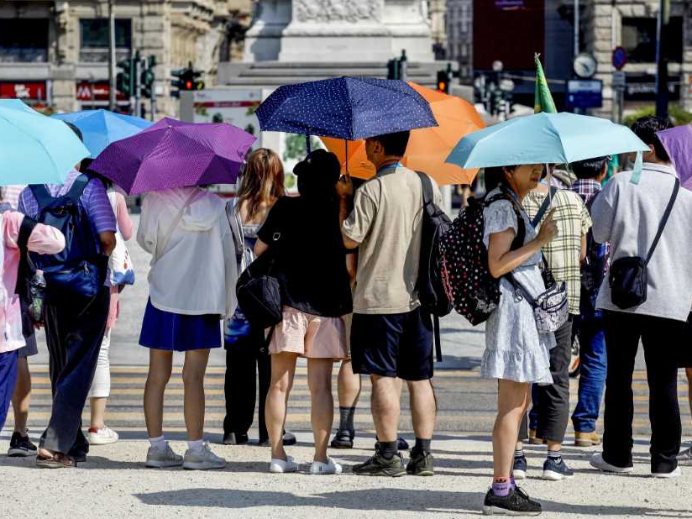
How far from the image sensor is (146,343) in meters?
9.03

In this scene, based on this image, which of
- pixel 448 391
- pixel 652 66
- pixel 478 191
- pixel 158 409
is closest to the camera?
pixel 158 409

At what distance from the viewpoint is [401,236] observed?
842cm

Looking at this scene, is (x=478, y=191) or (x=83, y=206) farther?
(x=478, y=191)

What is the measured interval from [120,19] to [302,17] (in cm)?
3076

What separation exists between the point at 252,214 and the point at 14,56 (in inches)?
2469

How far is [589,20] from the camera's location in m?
71.1

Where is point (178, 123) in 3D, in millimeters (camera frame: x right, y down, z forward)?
(-932, -755, 9262)

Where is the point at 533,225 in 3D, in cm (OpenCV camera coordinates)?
(89, -16, 790)

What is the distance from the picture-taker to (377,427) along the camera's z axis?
8.80 metres

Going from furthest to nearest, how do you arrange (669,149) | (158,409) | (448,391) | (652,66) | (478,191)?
1. (652,66)
2. (478,191)
3. (448,391)
4. (158,409)
5. (669,149)

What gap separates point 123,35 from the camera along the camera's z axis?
7086 cm

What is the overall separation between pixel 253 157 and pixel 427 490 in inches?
84.9

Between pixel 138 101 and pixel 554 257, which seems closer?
pixel 554 257

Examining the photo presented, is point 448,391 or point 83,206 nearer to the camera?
point 83,206

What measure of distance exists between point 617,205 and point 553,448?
51.7 inches

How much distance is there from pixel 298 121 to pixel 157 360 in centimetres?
158

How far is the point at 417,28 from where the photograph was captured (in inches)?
1645

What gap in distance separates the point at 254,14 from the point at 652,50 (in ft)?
96.2

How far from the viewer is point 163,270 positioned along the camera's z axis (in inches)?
358

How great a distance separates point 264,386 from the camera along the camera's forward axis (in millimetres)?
10007

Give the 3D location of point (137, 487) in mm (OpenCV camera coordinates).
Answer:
(-1050, 1147, 8392)

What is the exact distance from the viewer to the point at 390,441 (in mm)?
8715
